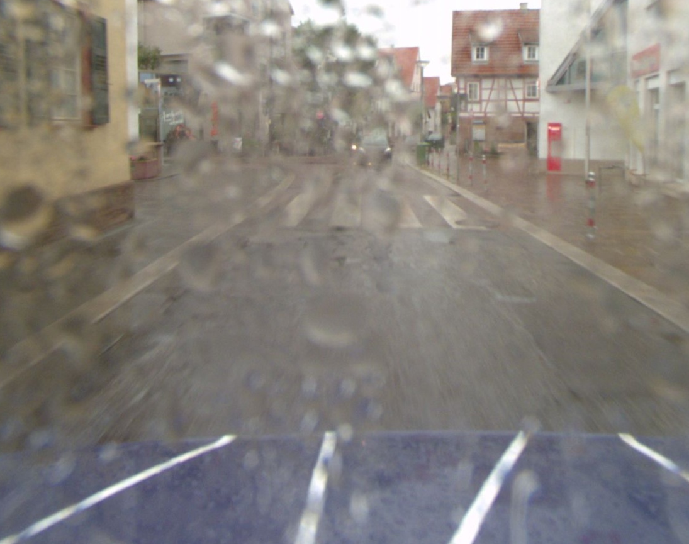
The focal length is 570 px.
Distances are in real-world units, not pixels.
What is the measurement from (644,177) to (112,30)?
546 inches

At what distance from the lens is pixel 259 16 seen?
3926 cm

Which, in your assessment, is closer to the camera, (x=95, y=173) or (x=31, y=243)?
(x=31, y=243)

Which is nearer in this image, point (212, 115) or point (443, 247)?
point (443, 247)

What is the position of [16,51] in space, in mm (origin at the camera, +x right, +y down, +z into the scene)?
(-3663, -2412, 5904)

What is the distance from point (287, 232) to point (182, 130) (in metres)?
30.9

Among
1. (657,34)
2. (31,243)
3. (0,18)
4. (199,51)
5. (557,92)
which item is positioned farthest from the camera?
(199,51)

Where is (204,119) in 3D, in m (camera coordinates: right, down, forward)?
(-9.28, -9.93, 35.99)

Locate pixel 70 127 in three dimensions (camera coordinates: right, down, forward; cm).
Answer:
(-378, -196, 753)

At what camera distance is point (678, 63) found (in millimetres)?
12156

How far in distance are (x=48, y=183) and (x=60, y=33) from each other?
212 cm

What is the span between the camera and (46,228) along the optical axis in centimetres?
669

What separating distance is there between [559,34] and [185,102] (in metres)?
25.5

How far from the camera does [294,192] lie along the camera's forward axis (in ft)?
50.5

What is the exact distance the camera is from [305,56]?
37.7 metres

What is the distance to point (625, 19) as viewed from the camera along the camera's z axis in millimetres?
16963

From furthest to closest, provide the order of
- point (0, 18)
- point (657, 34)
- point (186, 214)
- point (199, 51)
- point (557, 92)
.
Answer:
point (199, 51) > point (557, 92) > point (657, 34) > point (186, 214) > point (0, 18)

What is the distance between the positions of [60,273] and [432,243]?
4.80 metres

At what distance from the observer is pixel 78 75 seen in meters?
7.36

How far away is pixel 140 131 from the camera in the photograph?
3462 centimetres

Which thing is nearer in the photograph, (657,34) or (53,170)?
(53,170)

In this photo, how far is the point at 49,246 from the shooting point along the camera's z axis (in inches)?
270

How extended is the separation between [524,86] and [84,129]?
35.5m
